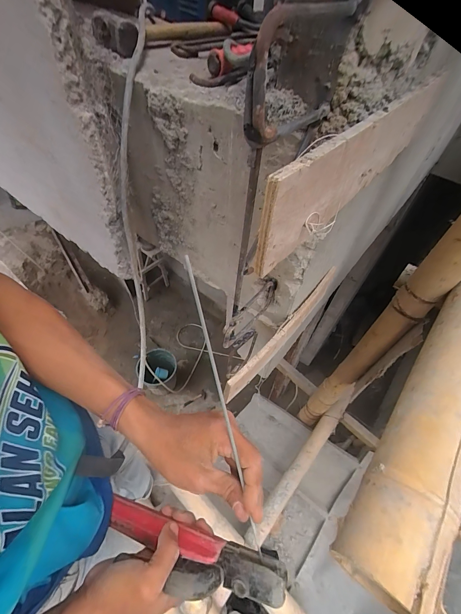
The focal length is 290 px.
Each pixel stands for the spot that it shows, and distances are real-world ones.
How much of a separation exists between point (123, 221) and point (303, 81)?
1.284 feet

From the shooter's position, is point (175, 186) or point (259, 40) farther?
point (175, 186)

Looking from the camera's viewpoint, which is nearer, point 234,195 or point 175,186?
point 234,195

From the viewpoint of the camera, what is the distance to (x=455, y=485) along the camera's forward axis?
359 millimetres

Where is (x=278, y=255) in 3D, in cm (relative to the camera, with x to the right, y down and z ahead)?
(4.9, -5.3, 29.4)

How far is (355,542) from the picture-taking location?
1.082 ft

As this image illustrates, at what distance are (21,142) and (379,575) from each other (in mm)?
913

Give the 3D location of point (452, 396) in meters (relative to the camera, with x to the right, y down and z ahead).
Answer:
(0.334, 0.134, 0.428)

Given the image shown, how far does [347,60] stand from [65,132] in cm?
41.4

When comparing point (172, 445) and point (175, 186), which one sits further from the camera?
point (175, 186)

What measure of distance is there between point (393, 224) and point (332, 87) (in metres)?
1.90

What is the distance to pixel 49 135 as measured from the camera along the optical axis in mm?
495

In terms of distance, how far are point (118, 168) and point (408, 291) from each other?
0.68 meters

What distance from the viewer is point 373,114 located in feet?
1.06

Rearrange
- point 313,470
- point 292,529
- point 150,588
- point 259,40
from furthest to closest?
point 313,470 > point 292,529 > point 150,588 > point 259,40

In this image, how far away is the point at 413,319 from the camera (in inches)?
27.73

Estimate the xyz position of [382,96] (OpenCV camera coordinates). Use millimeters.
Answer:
(180, -250, 338)

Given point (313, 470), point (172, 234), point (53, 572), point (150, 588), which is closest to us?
point (150, 588)

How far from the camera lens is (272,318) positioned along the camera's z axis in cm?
63.2

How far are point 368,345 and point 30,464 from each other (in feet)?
2.86

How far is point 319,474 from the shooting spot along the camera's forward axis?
52.14 inches

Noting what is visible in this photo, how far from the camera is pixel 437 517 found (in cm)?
33.3

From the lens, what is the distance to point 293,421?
5.153 feet
